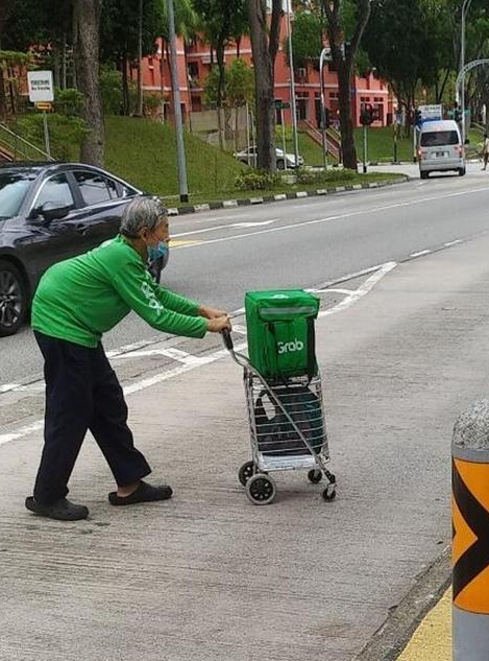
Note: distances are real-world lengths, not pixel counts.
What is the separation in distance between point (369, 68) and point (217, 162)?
35203 millimetres

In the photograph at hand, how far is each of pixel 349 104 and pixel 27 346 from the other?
32370mm

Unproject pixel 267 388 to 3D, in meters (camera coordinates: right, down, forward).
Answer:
(0.11, 0.27, 4.77)

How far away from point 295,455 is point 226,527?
0.53 m

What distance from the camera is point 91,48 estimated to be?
24.9m

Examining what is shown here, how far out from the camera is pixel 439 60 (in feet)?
211

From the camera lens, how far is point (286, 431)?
193 inches

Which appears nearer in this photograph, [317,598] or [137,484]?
[317,598]

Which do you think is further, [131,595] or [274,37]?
[274,37]

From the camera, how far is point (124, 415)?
4.95m

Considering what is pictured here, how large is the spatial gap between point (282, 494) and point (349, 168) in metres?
37.0

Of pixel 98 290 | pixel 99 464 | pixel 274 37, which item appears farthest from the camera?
pixel 274 37

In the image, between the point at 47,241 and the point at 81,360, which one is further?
the point at 47,241

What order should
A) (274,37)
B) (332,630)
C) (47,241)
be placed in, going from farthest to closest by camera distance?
(274,37), (47,241), (332,630)

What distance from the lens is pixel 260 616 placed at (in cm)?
372

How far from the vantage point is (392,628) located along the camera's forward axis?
358 centimetres

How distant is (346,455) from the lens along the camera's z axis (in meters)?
5.62

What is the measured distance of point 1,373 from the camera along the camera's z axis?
7.77 metres

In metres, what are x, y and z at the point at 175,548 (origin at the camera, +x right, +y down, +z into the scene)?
(-0.29, 0.93, 4.39)

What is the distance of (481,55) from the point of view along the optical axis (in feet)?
192

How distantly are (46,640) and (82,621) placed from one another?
0.56ft

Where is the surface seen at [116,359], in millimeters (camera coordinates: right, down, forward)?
(-1026, 233, 8189)

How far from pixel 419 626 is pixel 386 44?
63.0 m
